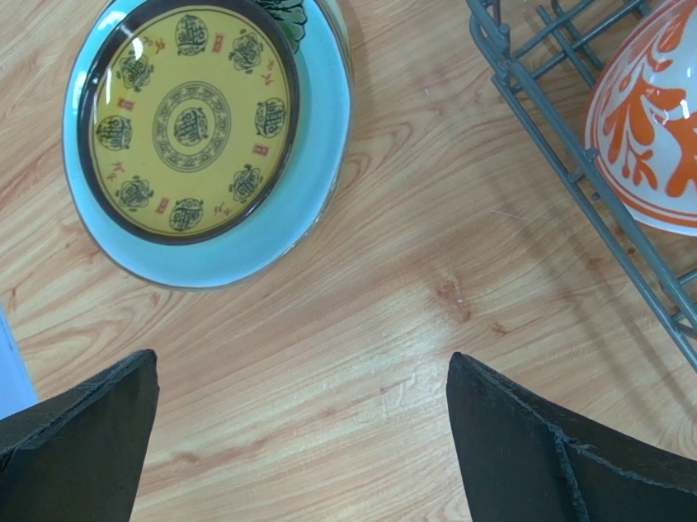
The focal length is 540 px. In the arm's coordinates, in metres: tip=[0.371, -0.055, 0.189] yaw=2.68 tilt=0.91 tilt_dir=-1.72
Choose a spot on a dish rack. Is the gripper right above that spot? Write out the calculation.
Dish rack: pixel (566, 27)
Where the gripper would land: (416, 327)
Gap right in the image ≈ 0.076 m
Gap up in the image ≈ 0.159 m
Image right, in the arm's axes = (cos(yaw), sin(yaw)) = (cos(2.68), sin(2.68)) = (-0.895, 0.445)
Image up, in the arm's axes = (-sin(yaw), cos(yaw)) = (-0.445, -0.895)
Move = gap right × image right + gap up × image up = 0.076 × (-0.895, 0.445) + 0.159 × (-0.445, -0.895) = (-0.139, -0.108) m
New position = tip + move = (0.371, -0.055) + (-0.139, -0.108) = (0.232, -0.163) m
Length of the move = √((-0.139)² + (-0.108)²) = 0.176 m
Lined up (within 0.02 m)? 0.176 ≥ 0.02, so no
